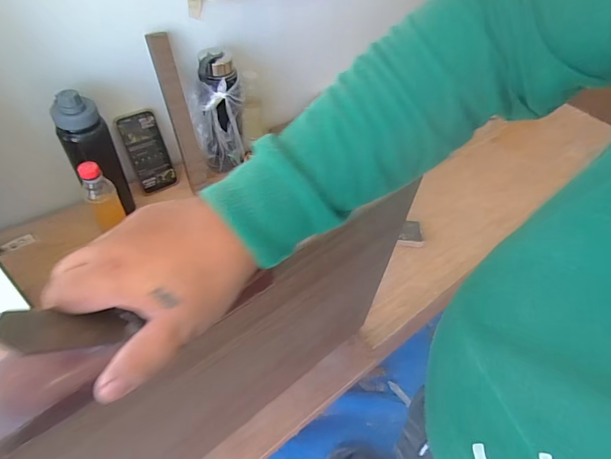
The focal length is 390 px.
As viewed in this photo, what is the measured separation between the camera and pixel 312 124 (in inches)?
9.96

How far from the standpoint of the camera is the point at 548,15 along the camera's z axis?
0.23 m

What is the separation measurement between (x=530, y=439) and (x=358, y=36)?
39.25 inches

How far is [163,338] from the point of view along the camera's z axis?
0.729 ft

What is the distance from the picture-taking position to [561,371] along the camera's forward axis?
0.19 metres

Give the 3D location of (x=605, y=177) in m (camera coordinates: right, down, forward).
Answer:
(0.152, -0.026, 0.196)

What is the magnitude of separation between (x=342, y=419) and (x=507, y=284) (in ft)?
3.40

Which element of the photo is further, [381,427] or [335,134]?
[381,427]

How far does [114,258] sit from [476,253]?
0.75 meters

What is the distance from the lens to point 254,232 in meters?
0.23

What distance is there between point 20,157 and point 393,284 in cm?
81.9

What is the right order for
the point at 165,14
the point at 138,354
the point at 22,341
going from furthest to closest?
1. the point at 165,14
2. the point at 138,354
3. the point at 22,341

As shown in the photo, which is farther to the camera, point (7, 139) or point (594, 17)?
point (7, 139)

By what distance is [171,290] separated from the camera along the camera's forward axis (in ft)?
0.71

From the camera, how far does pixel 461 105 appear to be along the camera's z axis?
0.26 meters

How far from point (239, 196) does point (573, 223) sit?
192 mm

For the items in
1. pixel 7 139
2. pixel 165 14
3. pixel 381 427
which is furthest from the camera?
pixel 381 427

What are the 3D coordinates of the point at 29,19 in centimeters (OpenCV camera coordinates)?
(-50.9, -38.8, 71.1)

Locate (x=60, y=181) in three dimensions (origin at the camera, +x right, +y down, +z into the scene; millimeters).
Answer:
(-551, -107, 866)

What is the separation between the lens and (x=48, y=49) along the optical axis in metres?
0.75

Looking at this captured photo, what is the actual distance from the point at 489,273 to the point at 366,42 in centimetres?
89.0

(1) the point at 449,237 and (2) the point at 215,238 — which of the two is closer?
(2) the point at 215,238

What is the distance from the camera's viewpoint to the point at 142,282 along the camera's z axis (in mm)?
215
